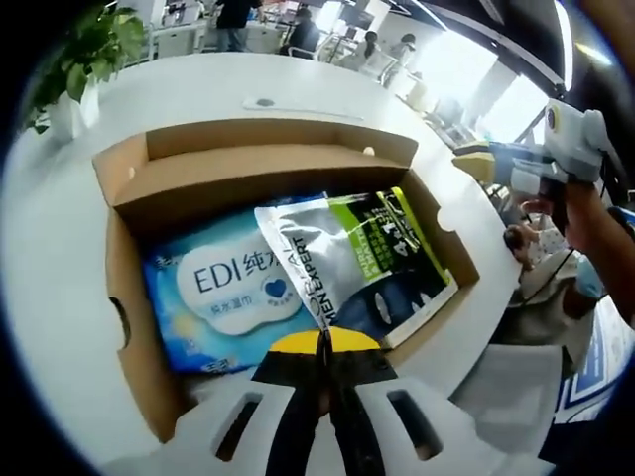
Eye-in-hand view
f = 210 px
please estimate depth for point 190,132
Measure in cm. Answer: 20.0 centimetres
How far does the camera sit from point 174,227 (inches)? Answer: 5.3 inches
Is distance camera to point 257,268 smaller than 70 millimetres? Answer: No
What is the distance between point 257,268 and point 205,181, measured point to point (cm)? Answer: 7.3 centimetres
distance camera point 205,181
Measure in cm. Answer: 12.0 centimetres
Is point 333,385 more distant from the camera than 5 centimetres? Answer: Yes
